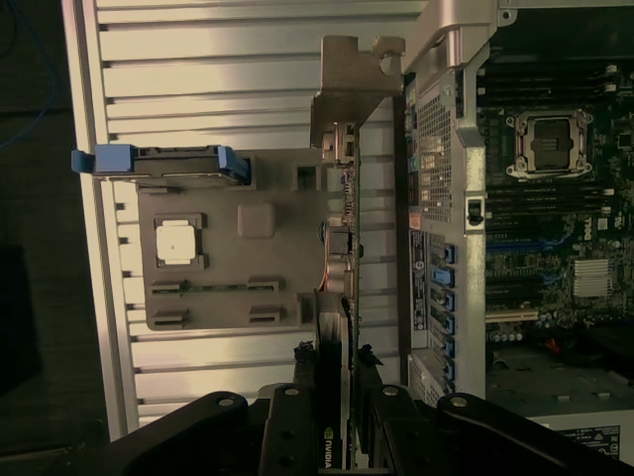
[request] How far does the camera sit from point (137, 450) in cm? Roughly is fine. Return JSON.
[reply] {"answer_cm": 8}
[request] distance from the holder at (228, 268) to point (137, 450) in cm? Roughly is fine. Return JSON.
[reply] {"answer_cm": 39}
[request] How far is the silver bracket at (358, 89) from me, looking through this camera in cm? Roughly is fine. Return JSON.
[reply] {"answer_cm": 12}
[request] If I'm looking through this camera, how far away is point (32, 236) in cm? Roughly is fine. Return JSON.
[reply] {"answer_cm": 128}
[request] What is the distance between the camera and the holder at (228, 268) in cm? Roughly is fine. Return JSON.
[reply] {"answer_cm": 46}
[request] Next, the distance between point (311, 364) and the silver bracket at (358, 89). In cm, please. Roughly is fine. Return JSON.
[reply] {"answer_cm": 9}
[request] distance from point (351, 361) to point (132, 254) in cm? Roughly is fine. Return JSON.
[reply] {"answer_cm": 40}
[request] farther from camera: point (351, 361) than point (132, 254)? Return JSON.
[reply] {"answer": false}
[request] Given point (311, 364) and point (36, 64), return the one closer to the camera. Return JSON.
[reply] {"answer": "point (311, 364)"}
